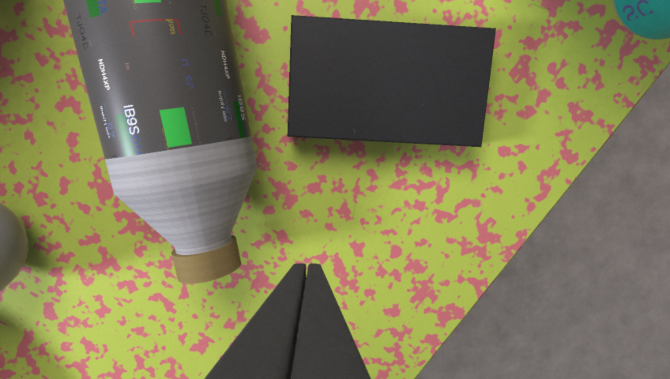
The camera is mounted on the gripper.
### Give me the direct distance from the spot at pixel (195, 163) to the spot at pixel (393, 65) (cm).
10.3 cm.

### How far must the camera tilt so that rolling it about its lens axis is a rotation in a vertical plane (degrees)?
80°.

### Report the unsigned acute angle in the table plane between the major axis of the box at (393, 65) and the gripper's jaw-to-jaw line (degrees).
3°.

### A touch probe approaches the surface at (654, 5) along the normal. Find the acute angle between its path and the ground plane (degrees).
0°.

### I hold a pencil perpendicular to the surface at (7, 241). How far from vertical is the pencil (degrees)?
89°.

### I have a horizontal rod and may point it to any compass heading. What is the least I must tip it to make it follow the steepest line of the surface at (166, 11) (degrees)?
27°.

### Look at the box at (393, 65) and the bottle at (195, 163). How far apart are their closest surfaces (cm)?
1.8 cm.

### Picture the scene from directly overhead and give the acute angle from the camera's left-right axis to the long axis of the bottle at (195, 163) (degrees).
82°.

